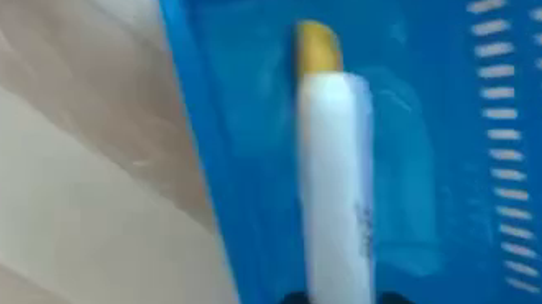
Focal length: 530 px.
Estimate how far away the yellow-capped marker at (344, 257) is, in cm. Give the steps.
Physical size ≈ 1.2 cm
Endpoints: (306, 258), (370, 257)
Size in pixels = √((370 − 306)² + (258 − 257)²) = 64 px
Depth = focal length × physical size ÷ size in pixels = 530 × 1.2 ÷ 64 = 9.9 cm
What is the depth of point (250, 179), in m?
0.175
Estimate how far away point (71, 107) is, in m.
0.158
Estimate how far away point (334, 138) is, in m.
0.093
